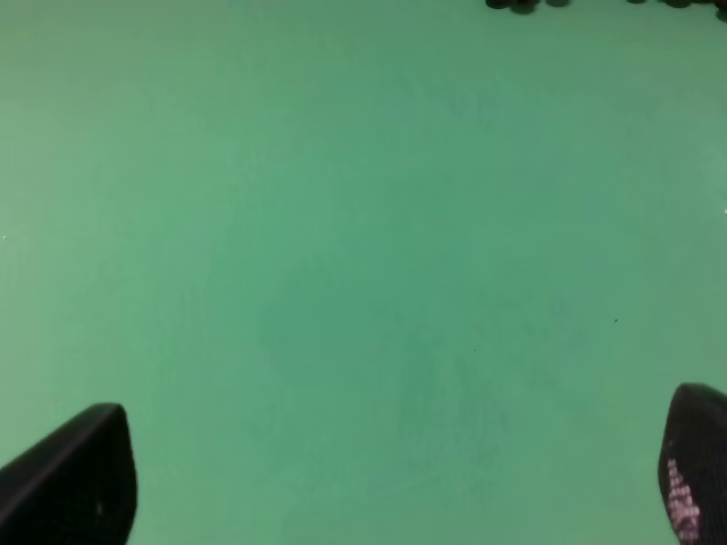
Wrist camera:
closest between the surface at (393, 305) and the surface at (625, 117): the surface at (393, 305)
the surface at (379, 177) observed depth: 44.9 cm
the surface at (375, 259) depth: 41.5 cm
the surface at (604, 409) compared to the surface at (351, 218), nearer: the surface at (604, 409)
